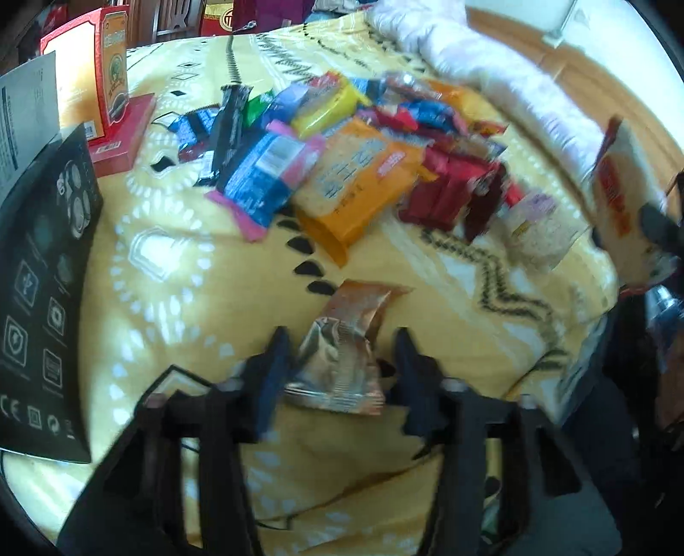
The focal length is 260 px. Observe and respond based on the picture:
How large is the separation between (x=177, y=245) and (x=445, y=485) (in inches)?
6.57

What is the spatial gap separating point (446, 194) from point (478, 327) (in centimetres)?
9.7

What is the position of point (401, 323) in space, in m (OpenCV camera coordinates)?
(0.034, 0.028, 0.138)

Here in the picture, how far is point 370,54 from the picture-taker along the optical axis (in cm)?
66.6

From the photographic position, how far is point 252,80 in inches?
13.04

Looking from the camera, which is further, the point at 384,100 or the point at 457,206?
the point at 384,100

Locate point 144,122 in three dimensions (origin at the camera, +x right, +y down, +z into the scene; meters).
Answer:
(-0.218, -0.168, 0.200)

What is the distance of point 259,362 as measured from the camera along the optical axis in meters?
0.090

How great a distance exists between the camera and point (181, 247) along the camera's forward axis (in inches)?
5.35

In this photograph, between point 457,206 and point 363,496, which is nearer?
point 363,496

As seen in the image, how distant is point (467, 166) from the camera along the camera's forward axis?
6.51 inches

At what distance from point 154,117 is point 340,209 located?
262 millimetres

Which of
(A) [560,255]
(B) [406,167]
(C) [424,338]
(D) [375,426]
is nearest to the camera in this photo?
(D) [375,426]

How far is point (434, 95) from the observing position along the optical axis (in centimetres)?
19.2

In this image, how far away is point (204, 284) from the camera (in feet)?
0.415

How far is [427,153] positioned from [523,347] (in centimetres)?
14.6

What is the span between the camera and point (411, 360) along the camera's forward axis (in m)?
0.093

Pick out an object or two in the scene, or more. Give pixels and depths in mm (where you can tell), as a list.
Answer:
- yellow patterned bedsheet (180, 274): 126 mm
- shiny bronze snack packet (346, 355): 109 mm
- white quilt (492, 73): 440 mm
- black printed box (43, 300)
